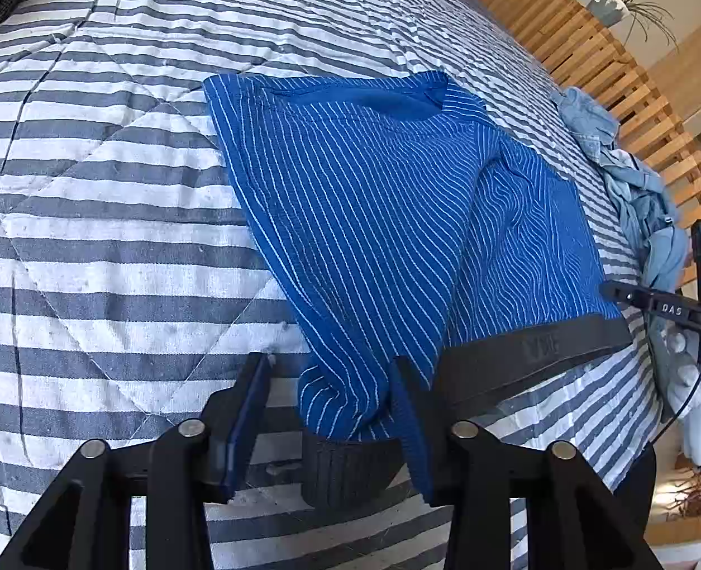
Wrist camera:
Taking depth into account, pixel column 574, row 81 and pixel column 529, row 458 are 106.3cm apart.
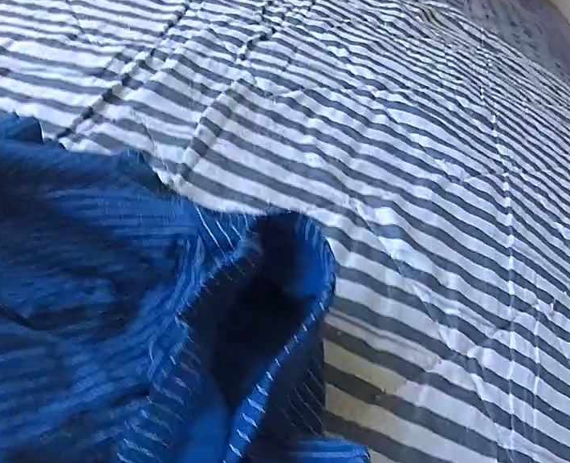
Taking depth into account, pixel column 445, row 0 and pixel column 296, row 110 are 53.3cm apart.
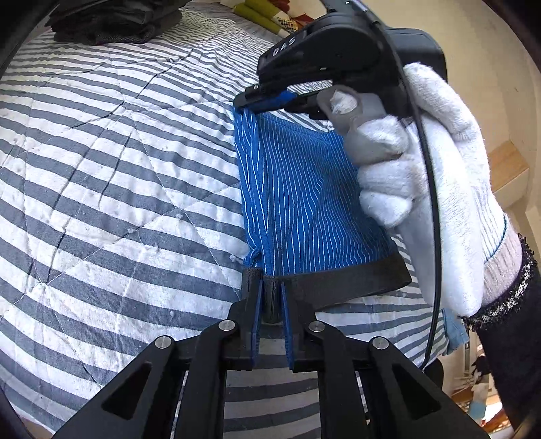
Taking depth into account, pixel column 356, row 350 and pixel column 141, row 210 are 13.6cm apart.
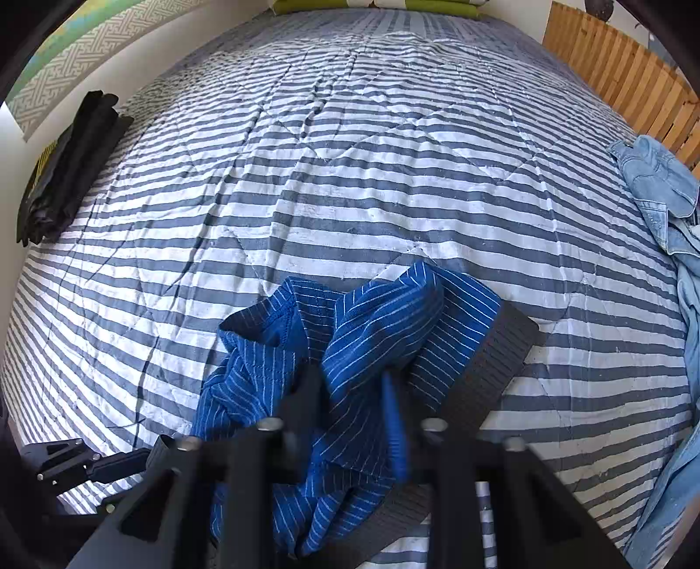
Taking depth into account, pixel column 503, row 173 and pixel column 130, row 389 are 33.2cm apart.
